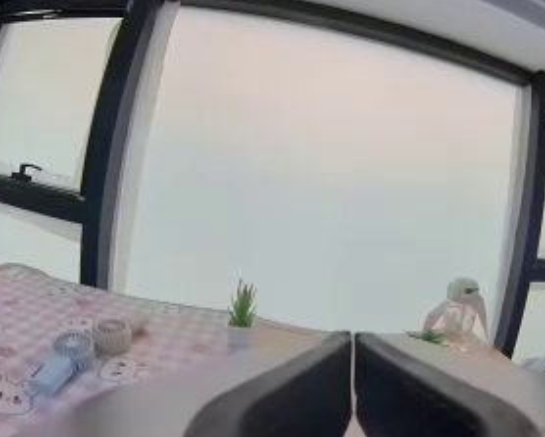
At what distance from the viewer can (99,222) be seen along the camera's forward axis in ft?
3.39

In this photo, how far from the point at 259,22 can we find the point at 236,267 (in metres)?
0.94

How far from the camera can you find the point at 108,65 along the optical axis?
0.98m

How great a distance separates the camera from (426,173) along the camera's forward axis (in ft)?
3.38

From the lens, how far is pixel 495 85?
96.8cm

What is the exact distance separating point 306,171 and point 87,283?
2.958 feet

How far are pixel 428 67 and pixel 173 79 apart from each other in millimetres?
1016

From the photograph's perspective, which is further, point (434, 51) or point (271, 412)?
point (434, 51)

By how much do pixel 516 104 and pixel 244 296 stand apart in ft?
4.42

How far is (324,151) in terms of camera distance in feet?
3.46

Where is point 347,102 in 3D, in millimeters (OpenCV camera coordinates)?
(271, -437, 1031)

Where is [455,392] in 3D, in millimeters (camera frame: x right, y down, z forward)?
(43, 46, 60)

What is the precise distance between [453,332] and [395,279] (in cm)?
45.9

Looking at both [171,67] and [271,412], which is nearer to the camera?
[271,412]

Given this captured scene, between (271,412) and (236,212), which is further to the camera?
(236,212)

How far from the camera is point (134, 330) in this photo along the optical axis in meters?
0.62

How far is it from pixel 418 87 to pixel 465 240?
26.34 inches

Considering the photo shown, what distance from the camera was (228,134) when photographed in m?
1.08

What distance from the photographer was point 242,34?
1.04m

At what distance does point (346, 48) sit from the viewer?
1.01m

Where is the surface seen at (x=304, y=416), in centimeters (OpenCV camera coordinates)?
(0.7, 6.0, 8.3)
